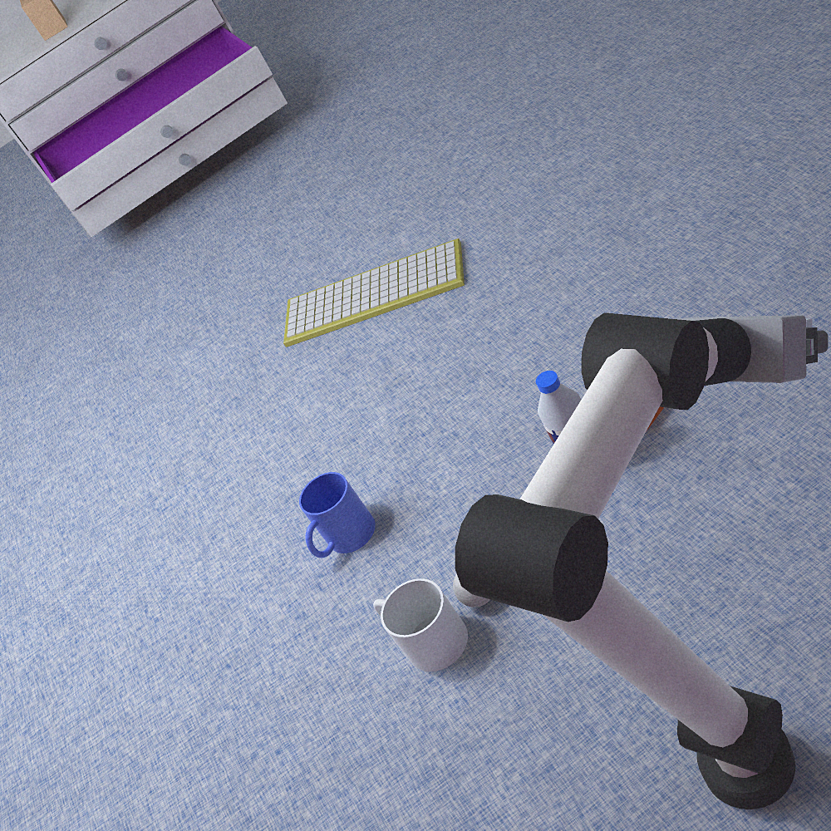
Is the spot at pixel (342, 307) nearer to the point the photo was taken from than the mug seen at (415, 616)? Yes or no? No
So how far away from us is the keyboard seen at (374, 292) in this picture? It's about 2.07 m away.
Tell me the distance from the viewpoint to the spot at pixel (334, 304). 2.10 m or so.
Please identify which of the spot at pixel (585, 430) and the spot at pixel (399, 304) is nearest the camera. The nearer one is the spot at pixel (585, 430).
